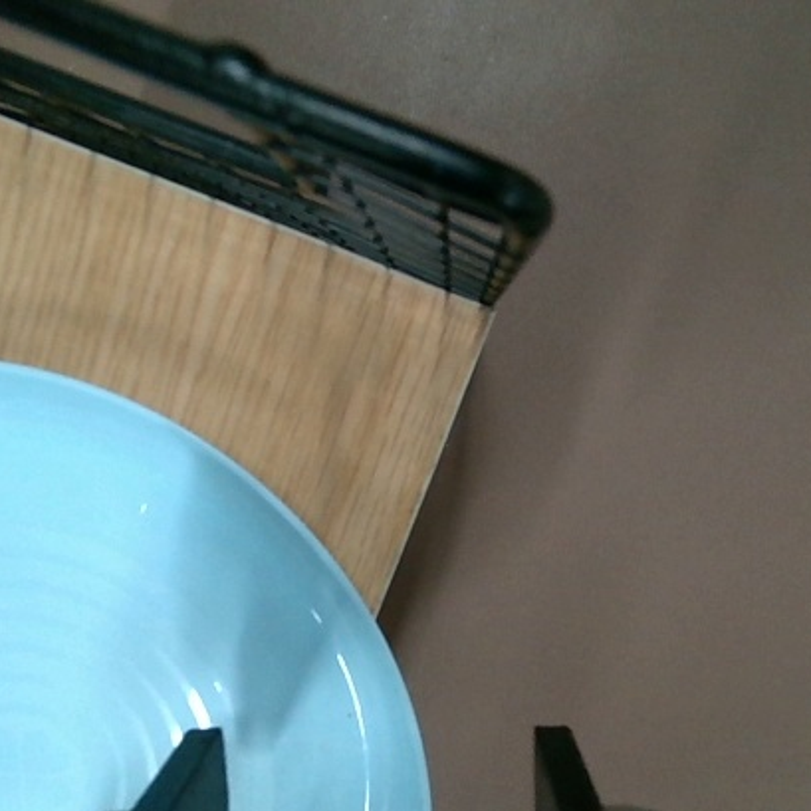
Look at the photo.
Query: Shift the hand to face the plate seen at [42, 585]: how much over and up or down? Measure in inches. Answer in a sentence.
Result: Getting the TCP in line with the plate seen at [42, 585] takes 2.7 inches to the left and 1.5 inches up.
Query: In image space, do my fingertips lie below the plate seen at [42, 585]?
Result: Yes.
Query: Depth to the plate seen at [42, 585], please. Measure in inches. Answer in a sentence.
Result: The z-distance from the camera to the plate seen at [42, 585] is 6.2 inches.
